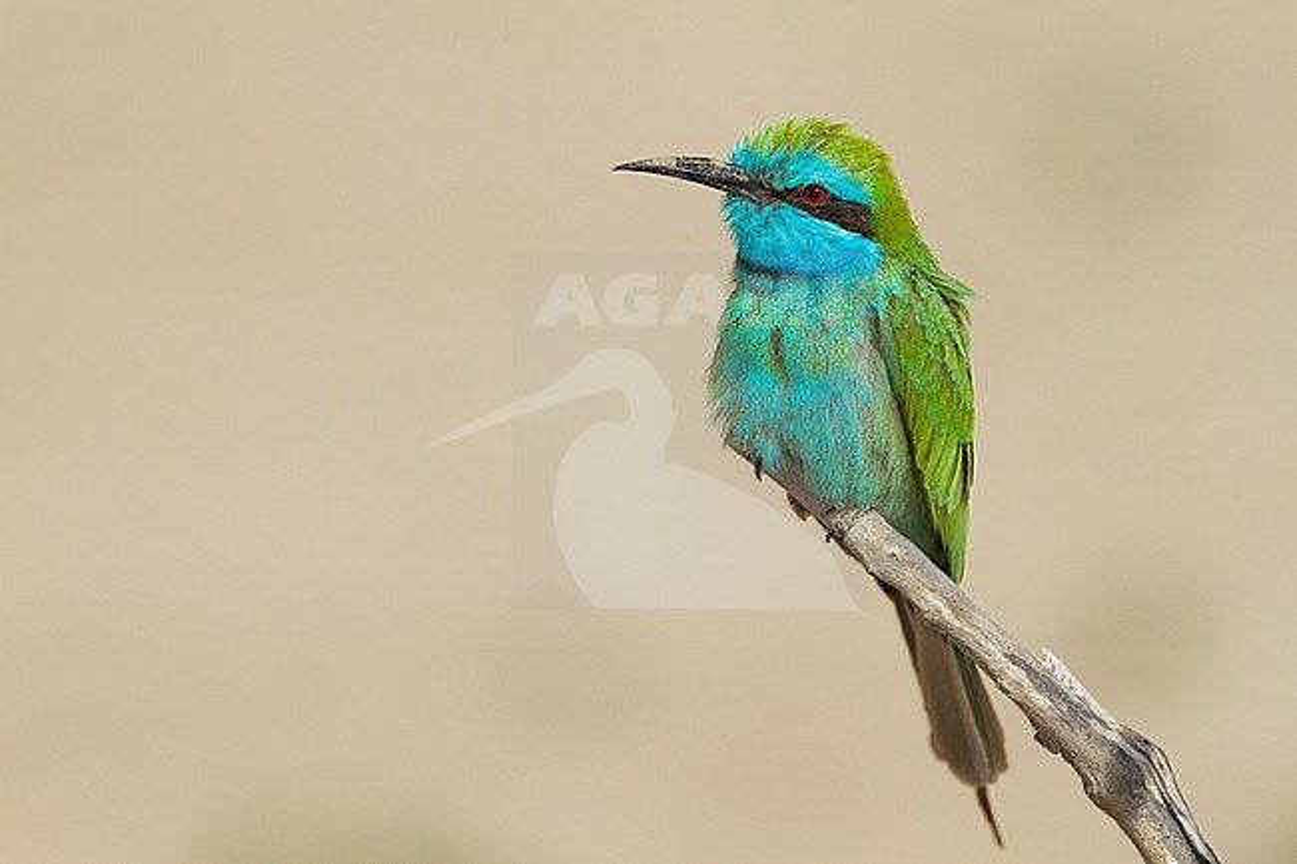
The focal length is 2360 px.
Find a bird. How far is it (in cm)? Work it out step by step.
Position in the image: (855, 374)
Opposite edges: (771, 122), (998, 841)
Apparent span = √((998 − 771)² + (841 − 122)²) = 754 px
Real span ≈ 16.5 cm
Depth = focal length × real span ÷ apparent span = 2360 × 16.5 ÷ 754 = 51.6 cm
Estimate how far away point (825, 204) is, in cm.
51.3
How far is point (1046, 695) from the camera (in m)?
0.435
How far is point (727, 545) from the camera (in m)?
0.658
